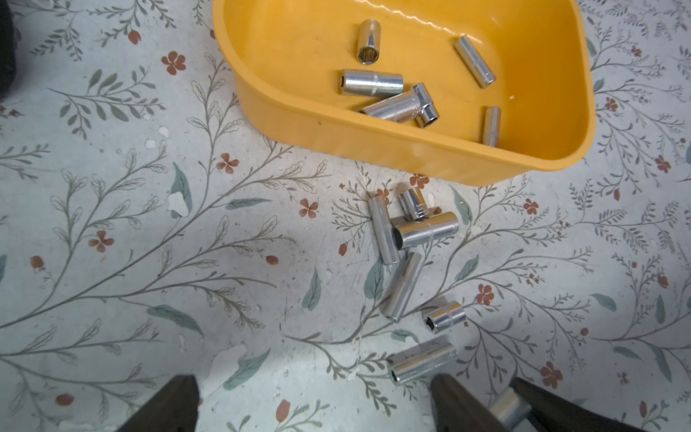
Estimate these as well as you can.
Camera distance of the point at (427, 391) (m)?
0.197 m

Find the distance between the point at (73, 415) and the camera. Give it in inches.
5.5 in

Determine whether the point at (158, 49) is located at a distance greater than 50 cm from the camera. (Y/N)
N

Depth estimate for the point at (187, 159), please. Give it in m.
0.188 m

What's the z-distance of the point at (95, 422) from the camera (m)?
0.142 m

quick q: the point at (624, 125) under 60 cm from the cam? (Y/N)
Y

